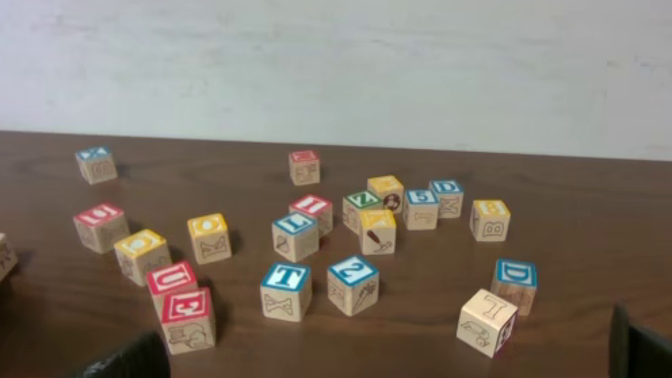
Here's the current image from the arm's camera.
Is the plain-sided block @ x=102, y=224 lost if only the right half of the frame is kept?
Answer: yes
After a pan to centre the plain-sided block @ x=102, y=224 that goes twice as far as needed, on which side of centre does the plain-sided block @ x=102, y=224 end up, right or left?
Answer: right
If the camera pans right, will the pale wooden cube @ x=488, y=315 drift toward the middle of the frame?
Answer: yes
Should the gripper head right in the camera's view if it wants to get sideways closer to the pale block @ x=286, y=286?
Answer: no
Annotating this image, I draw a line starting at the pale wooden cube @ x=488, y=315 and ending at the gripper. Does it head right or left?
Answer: left
